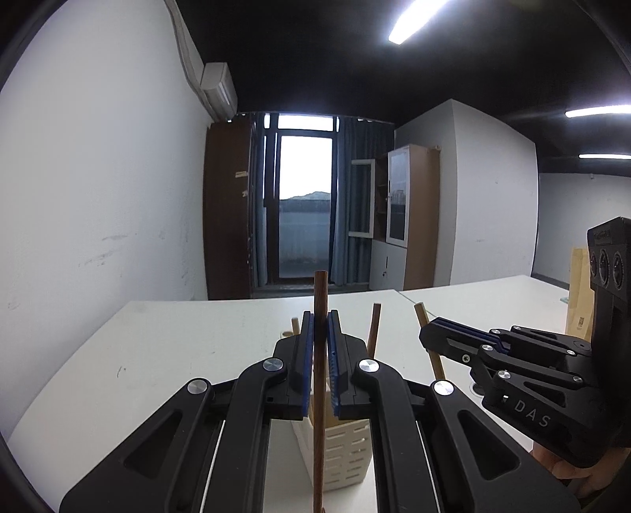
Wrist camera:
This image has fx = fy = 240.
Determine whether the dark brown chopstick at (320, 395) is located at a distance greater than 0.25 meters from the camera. no
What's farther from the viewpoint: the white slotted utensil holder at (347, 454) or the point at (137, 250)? the point at (137, 250)
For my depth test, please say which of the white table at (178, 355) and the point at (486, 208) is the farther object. the point at (486, 208)
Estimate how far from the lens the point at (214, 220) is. 2.090 meters
